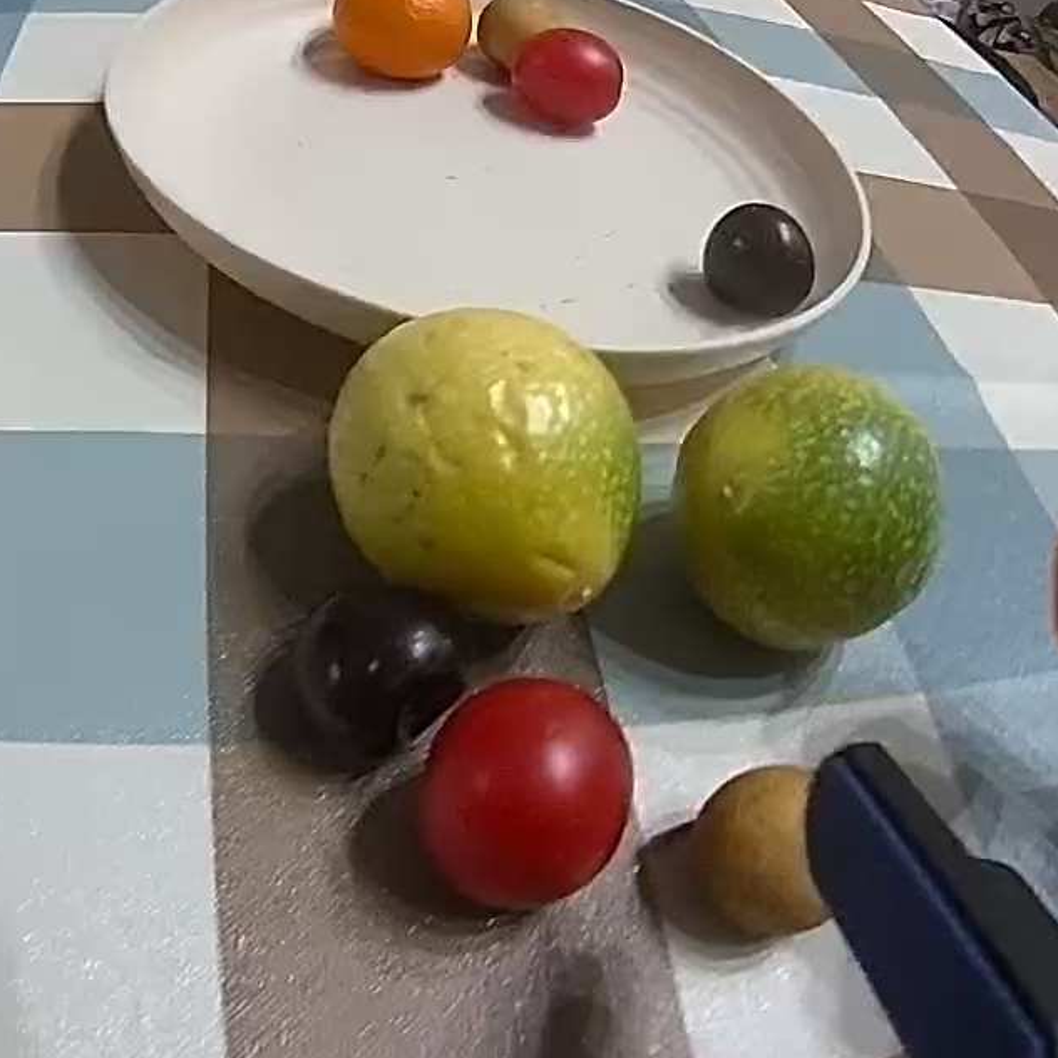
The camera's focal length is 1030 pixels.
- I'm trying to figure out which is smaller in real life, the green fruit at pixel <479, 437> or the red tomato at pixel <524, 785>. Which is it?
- The red tomato
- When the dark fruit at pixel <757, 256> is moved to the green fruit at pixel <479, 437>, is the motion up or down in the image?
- Down
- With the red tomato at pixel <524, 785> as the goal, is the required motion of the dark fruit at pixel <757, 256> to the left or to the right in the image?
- Left
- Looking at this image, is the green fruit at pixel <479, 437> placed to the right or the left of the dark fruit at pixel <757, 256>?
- Left
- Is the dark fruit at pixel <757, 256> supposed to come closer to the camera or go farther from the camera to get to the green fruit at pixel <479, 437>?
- Closer
